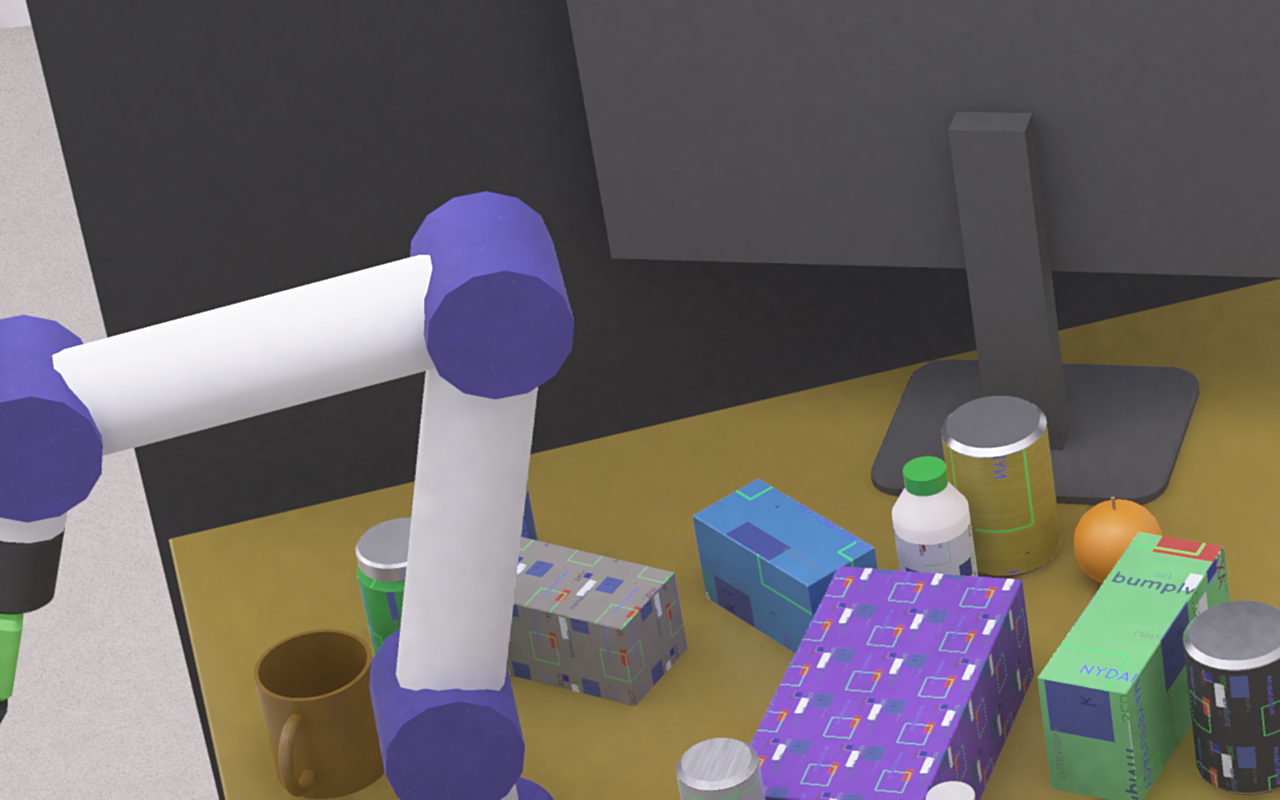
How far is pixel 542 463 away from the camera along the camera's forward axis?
12.264ft

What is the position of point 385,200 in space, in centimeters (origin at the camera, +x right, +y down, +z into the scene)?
(-18.7, -14.6, 366.7)

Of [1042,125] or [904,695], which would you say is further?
[1042,125]

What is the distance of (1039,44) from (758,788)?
61.2cm

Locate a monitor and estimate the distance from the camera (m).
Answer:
(956, 176), 3.525 m

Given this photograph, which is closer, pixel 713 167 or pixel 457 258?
pixel 457 258

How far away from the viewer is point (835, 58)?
3.530m

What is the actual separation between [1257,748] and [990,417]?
362 mm

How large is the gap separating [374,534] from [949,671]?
427 millimetres

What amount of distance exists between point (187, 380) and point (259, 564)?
0.604m

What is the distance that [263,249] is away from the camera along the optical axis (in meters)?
3.668

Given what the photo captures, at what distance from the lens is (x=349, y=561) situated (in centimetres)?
366.6

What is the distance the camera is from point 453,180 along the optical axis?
12.040 feet

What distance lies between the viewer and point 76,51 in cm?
355.6

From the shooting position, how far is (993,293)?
357.3cm

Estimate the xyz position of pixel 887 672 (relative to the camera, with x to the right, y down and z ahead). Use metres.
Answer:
(0.164, 0.181, 3.318)

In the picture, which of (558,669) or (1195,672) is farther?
(558,669)

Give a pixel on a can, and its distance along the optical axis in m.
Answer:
(1004,482), 3.480 m

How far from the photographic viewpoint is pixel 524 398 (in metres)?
3.126
